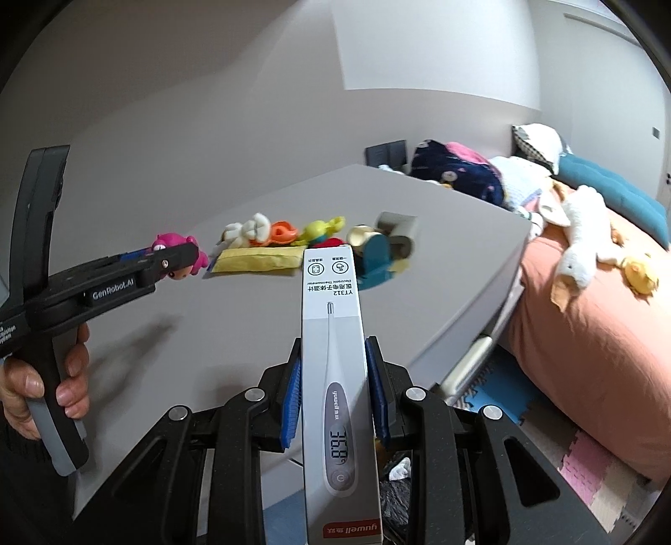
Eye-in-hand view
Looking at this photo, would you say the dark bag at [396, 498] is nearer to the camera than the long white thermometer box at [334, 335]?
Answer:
No
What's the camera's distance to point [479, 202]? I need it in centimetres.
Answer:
41.5cm
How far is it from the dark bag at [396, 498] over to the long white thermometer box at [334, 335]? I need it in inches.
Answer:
32.9in
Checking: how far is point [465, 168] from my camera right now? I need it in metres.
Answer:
0.599m
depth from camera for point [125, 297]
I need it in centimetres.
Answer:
10.5cm
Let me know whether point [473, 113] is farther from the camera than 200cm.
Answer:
No
